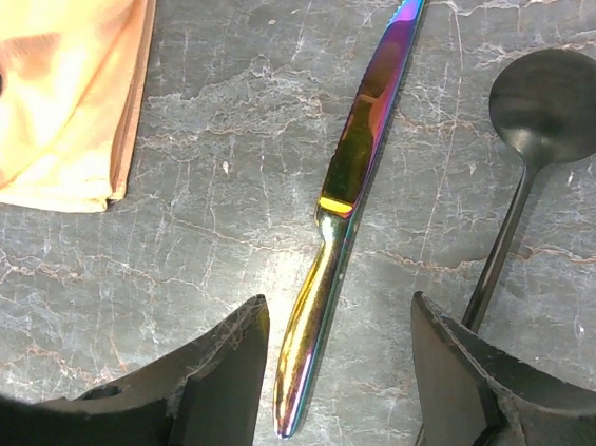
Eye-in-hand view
closer to the fingers: the knife blade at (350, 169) or the cloth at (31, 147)
A) the cloth
B) the knife blade
=> B
